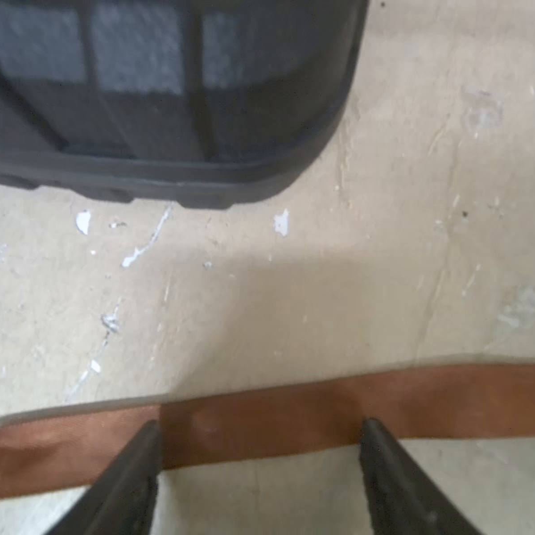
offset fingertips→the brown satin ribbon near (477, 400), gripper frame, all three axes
About 7.1 cm right, 0.6 cm up and 0.9 cm forward.
